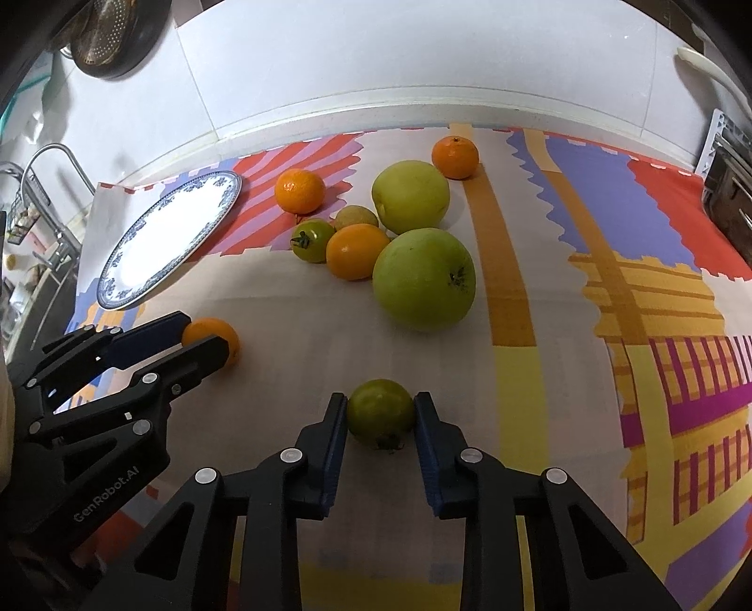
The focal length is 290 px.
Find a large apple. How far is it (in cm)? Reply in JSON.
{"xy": [424, 274], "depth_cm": 11.6}
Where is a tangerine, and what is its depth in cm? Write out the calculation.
Pixel: (353, 249)
Edges: (339, 277), (369, 224)
Apparent span = sqrt((369 - 339)^2 + (277 - 224)^2) = 61 px
Physical span: about 3.4 cm
Distance from the camera = focal length * physical span / apparent span = 290 * 3.4 / 61 = 16.2 cm
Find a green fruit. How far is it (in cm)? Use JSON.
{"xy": [411, 191], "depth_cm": 15.6}
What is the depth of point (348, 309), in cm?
16.1
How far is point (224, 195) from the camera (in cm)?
25.2
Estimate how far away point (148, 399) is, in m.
0.08
